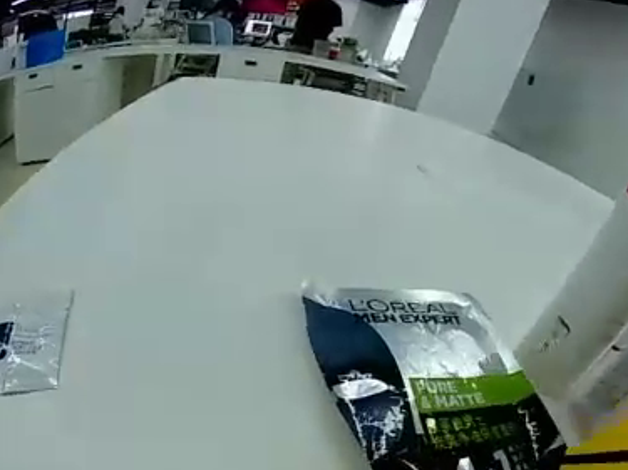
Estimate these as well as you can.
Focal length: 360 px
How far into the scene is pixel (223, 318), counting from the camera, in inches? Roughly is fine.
6 in
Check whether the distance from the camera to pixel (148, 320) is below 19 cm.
yes
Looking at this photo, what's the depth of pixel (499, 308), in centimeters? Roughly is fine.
21 cm
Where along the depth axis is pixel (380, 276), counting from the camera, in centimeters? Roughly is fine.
21 cm
